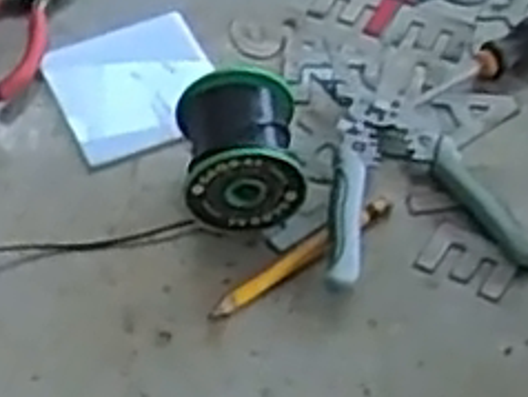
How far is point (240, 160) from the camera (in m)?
0.71
